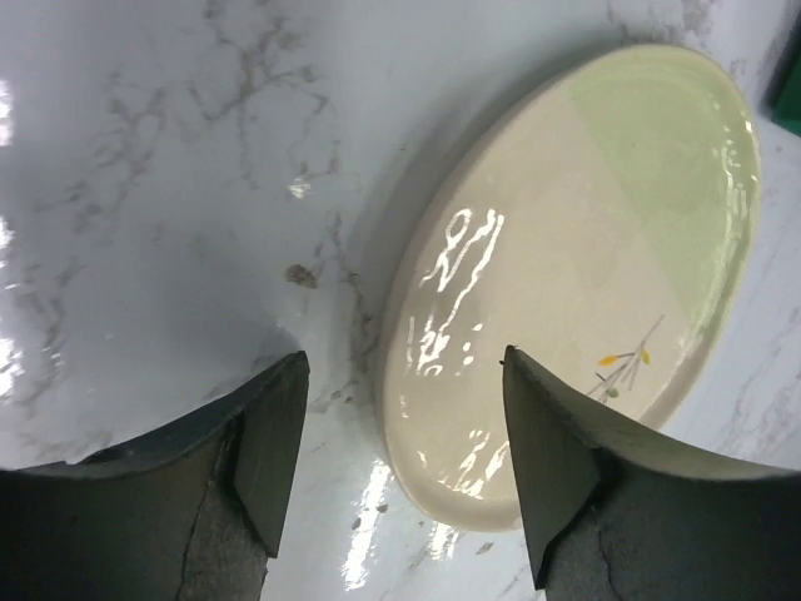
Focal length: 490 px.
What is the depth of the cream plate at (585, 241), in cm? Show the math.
True span ≈ 20.2 cm
Opposite edges: (425, 510), (709, 60)
Apparent span = √((709 − 425)² + (510 − 60)²) = 532 px
Depth = focal length × true span / apparent span = 490 × 20.2 / 532 = 18.6 cm
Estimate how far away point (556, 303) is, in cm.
20.5
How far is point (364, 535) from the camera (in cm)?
20.0
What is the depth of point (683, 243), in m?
0.237
